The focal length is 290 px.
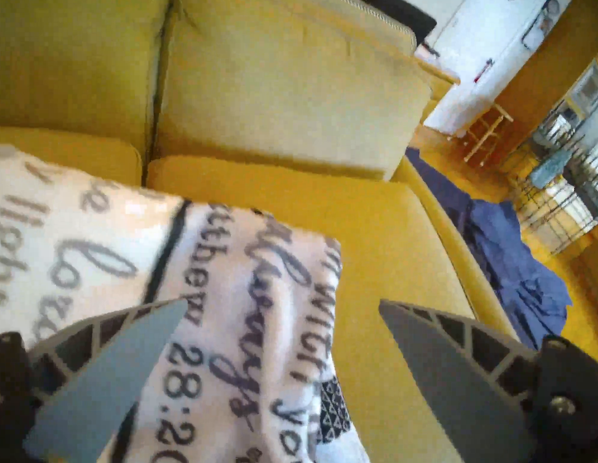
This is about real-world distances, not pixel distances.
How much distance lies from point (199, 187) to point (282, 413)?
0.358 m

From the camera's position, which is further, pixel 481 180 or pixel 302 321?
pixel 481 180

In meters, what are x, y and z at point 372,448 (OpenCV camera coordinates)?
(0.084, 0.242, 0.302)

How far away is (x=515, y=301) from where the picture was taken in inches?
73.54

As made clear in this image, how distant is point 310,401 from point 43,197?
0.225 m

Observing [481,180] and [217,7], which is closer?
[217,7]

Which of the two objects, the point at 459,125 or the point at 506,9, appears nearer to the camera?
the point at 506,9

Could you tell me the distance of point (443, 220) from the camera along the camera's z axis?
29.56 inches

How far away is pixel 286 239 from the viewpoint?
9.13 inches

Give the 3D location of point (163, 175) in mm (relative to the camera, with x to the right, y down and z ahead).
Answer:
(-216, -89, 444)

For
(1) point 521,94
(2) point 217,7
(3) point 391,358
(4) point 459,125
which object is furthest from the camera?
(4) point 459,125

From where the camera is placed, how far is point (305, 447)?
17.7 centimetres

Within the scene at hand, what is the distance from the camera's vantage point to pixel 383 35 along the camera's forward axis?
75.2 centimetres

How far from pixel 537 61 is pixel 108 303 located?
389.8 cm

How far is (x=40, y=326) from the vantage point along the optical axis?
0.509 ft

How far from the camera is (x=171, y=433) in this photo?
164mm

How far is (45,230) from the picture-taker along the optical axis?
6.56 inches

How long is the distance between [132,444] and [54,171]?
0.196 metres

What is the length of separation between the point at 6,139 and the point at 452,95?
342.3 cm

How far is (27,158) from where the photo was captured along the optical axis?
18.0 cm

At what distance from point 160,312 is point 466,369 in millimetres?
90

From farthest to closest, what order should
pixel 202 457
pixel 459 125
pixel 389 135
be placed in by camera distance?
pixel 459 125 > pixel 389 135 > pixel 202 457

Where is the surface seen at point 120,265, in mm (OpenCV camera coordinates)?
(-124, 24, 190)
